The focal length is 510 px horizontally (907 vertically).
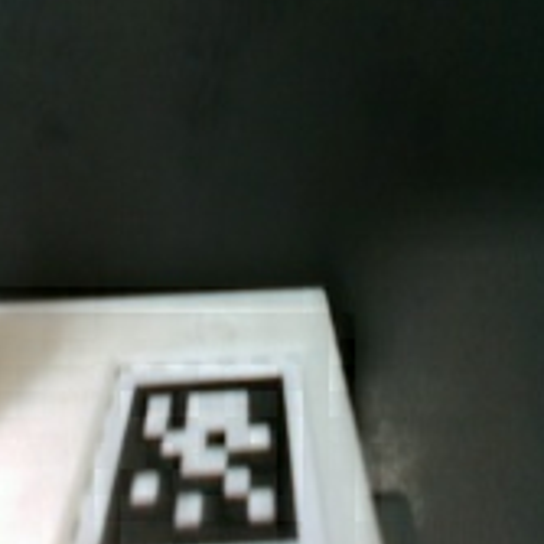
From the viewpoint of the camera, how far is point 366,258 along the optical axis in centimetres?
8.7

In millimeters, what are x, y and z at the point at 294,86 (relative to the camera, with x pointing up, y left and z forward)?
(16, -4, 81)

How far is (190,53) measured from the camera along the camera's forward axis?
0.079 m

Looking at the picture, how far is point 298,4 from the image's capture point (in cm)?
7.8

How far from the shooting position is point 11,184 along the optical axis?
0.082 meters

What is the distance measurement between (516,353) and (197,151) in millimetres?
59

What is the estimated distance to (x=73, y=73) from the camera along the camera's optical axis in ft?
0.258

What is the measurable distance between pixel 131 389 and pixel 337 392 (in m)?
0.027

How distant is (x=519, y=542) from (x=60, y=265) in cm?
8.9

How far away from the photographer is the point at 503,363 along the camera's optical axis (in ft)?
0.304

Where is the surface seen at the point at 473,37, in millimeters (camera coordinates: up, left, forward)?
(20, -31, 80)

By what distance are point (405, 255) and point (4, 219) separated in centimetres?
6.6

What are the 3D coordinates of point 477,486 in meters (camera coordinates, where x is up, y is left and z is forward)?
(-0.023, -0.038, 0.098)

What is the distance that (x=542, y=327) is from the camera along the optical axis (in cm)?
9.2

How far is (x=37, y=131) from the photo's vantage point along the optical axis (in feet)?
0.263

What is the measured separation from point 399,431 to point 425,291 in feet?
0.052

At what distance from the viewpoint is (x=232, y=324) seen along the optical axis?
8.0 cm
